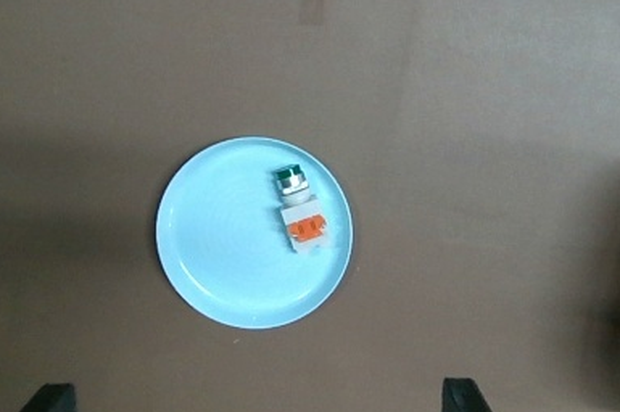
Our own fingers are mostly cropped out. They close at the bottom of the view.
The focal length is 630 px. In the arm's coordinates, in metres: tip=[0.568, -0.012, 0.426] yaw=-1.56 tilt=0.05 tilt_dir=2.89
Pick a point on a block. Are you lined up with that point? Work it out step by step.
Block: pixel (301, 218)
Going straight down, the gripper lands at: (299, 164)
Error right in the image ≈ 0.002 m
Error up in the image ≈ -0.047 m
Image right, in the arm's axes = (cos(yaw), sin(yaw)) = (cos(-1.56), sin(-1.56)) = (0.011, -1.000)
Image up, in the arm's axes = (-sin(yaw), cos(yaw)) = (1.000, 0.011)
Move = error right × image right + error up × image up = 0.002 × (0.011, -1.000) + (-0.047) × (1.000, 0.011) = (-0.047, -0.003) m
New position = tip + move = (0.568, -0.012) + (-0.047, -0.003) = (0.521, -0.015) m
Distance to move = √((-0.047)² + (-0.003)²) = 0.047 m
Lined up (within 0.02 m)? 0.047 ≥ 0.02, so no
